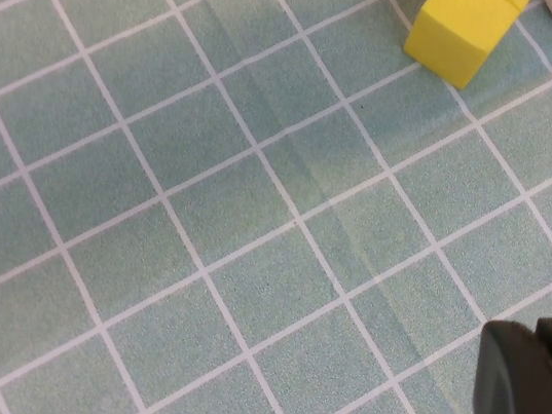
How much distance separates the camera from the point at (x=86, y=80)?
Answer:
11.7 inches
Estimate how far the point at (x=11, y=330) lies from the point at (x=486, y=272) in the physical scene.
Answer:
8.1 inches
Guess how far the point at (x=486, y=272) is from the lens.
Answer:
10.8 inches
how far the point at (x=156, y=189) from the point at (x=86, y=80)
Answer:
2.5 inches
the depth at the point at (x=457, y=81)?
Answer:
11.5 inches
